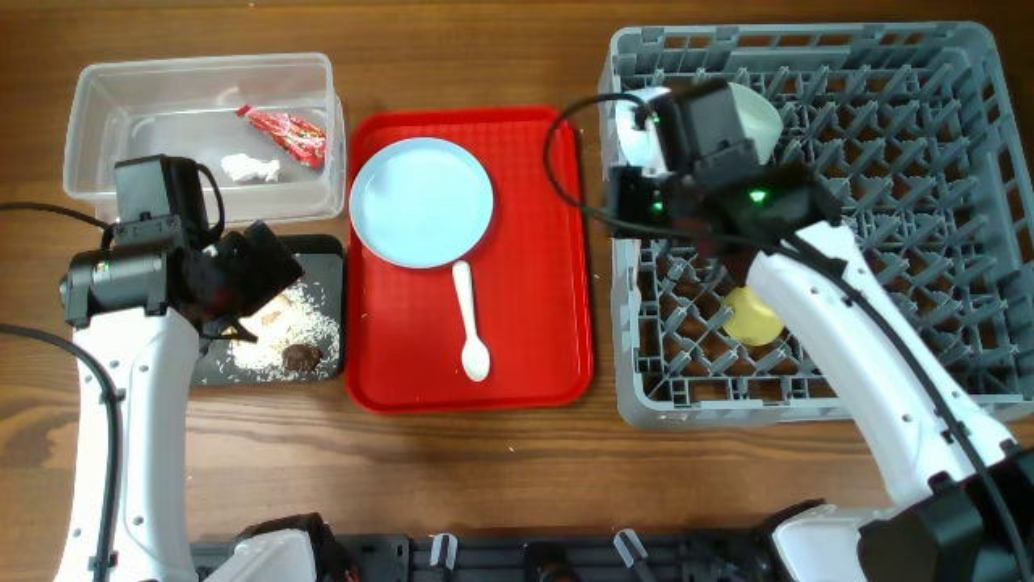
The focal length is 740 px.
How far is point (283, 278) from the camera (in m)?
0.691
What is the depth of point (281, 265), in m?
0.691
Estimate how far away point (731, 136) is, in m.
0.549
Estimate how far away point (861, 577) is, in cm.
54.1
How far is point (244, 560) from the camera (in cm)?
59.8
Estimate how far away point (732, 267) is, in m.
0.527
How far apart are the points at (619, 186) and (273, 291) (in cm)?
32.7
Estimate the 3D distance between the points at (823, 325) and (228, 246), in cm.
50.1
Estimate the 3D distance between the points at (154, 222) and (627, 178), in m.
0.389
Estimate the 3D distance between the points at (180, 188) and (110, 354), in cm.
16.3
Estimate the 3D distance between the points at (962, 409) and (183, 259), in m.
0.494
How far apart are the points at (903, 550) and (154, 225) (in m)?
0.542
